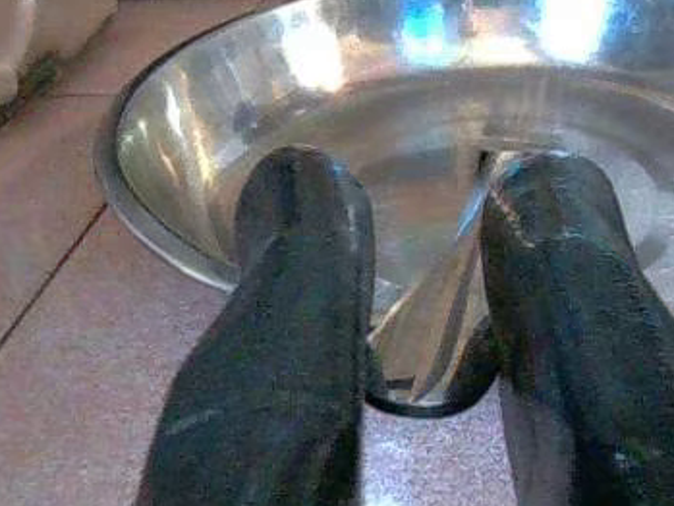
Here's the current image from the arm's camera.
Prompt: depth of the spot at pixel (196,190)
Measure in meters. Answer in a sentence.
Response: That's 0.194 meters.

Prompt: How far are the spot at pixel (196,190) and the spot at pixel (576,132) from each other? Measure in meters. Tell me briefly.
Response: Roughly 0.113 meters.

Prompt: Of the spot at pixel (66,194) and the spot at pixel (329,226), which one is farther from the camera? Answer in a sentence.
Response: The spot at pixel (66,194) is deeper.

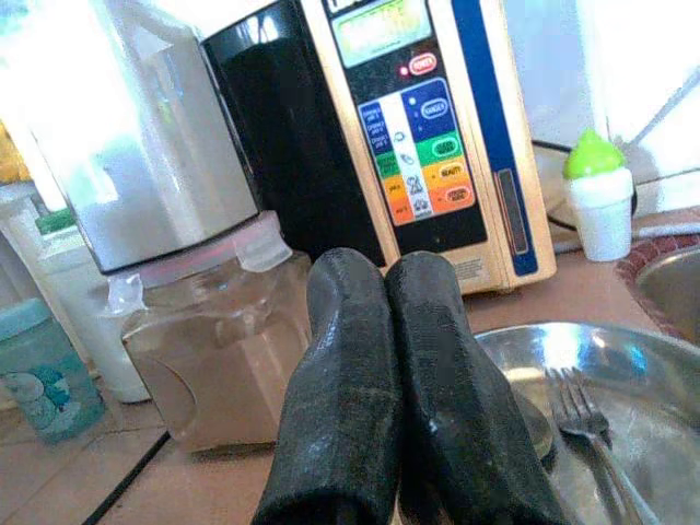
Prompt: depth of the spot at pixel (143,116)
Measure in meters. Answer in a sentence.
Response: That's 0.236 meters.

Prompt: How far are the spot at pixel (216,137) and the spot at pixel (143,191) from each other? Measure in meters. Tell me briefly.
Response: Roughly 0.068 meters.

Prompt: Of the spot at pixel (558,132) and the spot at pixel (143,191), which one is farther from the camera? Answer in a sentence.
Response: The spot at pixel (558,132) is deeper.

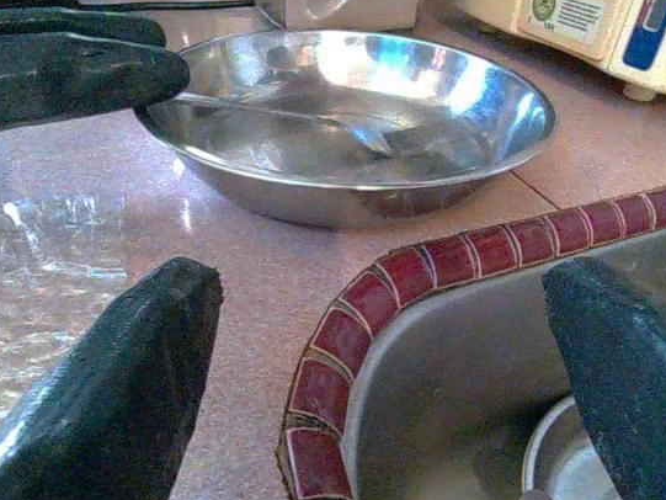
Prompt: depth of the spot at pixel (437,9)
Measure in meters. Answer in a sentence.
Response: That's 0.441 meters.

Prompt: How far are the spot at pixel (371,336) and the spot at pixel (152,495) from each other? Measure in meters. Tell me briefly.
Response: Roughly 0.094 meters.

Prompt: Of the spot at pixel (523,494) and the spot at pixel (288,261), which one is farther from the camera? Answer in a sentence.
Response: The spot at pixel (523,494) is deeper.

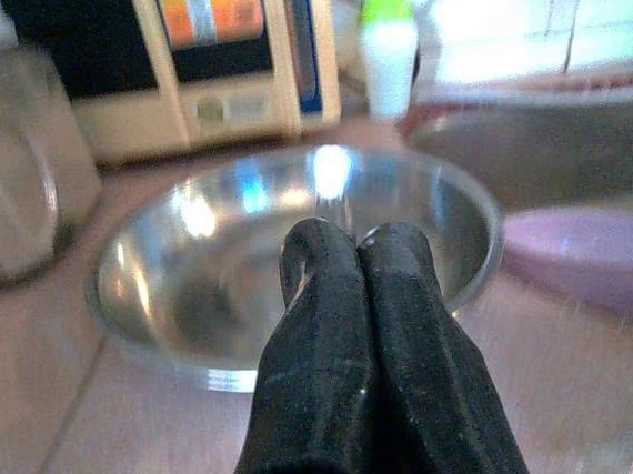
Prompt: depth of the spot at pixel (392,329)
Measure in meters. Answer in a sentence.
Response: That's 0.063 meters.

Prompt: How far are the spot at pixel (499,125) and the spot at pixel (613,415) from each other? Measure in meters. Tell me briefly.
Response: Roughly 0.340 meters.

Prompt: Of the spot at pixel (211,197) and the spot at pixel (291,273), which one is farther from the camera? Answer in a sentence.
Response: The spot at pixel (211,197) is deeper.

